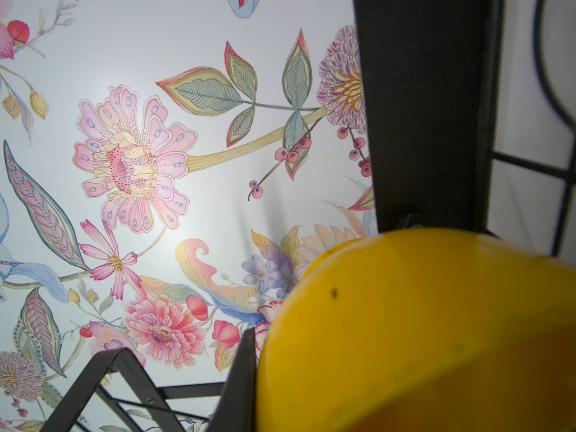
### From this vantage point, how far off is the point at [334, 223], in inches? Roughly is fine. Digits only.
11

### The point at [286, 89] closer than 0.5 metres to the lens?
Yes.

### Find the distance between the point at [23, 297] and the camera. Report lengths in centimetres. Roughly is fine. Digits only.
31

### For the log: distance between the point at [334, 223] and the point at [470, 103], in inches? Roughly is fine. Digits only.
7

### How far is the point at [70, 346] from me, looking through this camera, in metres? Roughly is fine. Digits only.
0.34

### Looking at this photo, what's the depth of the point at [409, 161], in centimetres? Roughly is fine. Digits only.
11

